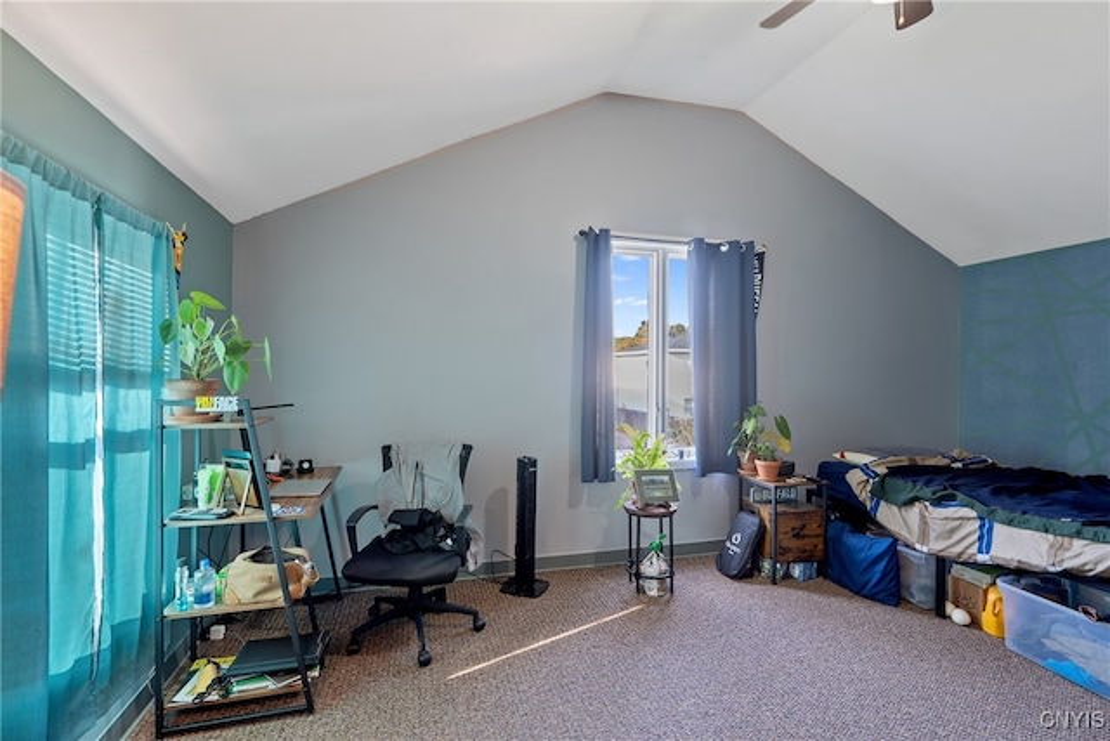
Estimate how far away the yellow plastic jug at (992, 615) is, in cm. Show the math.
Endpoints: (994, 584), (996, 638)
Actual size ≈ 28.2 cm
Size in pixels = √((996 - 994)² + (638 - 584)²) = 54 px
Focal length ≈ 550 px
Depth = focal length · actual size / size in pixels = 550 · 28.2 / 54 = 287.2 cm
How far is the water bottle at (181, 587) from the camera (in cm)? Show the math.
Endpoints: (181, 557), (180, 611)
Actual size ≈ 21.0 cm
Size in pixels = √((181 - 180)² + (611 - 557)²) = 54 px
Depth = focal length · actual size / size in pixels = 550 · 21.0 / 54 = 213.9 cm
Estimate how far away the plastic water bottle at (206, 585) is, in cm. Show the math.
Endpoints: (205, 558), (204, 607)
Actual size ≈ 19.2 cm
Size in pixels = √((205 - 204)² + (607 - 558)²) = 49 px
Depth = focal length · actual size / size in pixels = 550 · 19.2 / 49 = 215.5 cm
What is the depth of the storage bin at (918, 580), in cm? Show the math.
Endpoints: (899, 543), (931, 609)
Actual size ≈ 43.1 cm
Size in pixels = √((931 - 899)² + (609 - 543)²) = 73 px
Depth = focal length · actual size / size in pixels = 550 · 43.1 / 73 = 324.7 cm
